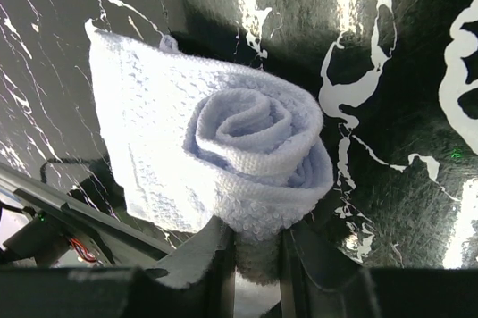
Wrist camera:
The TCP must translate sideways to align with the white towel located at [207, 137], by 0.6 inches left.
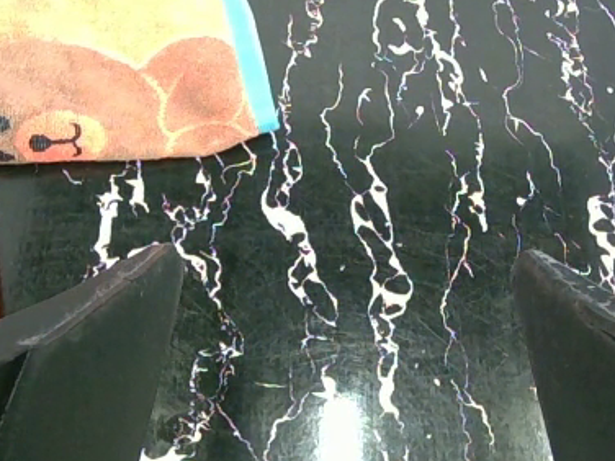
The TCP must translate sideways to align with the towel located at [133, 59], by 5.2 inches left.
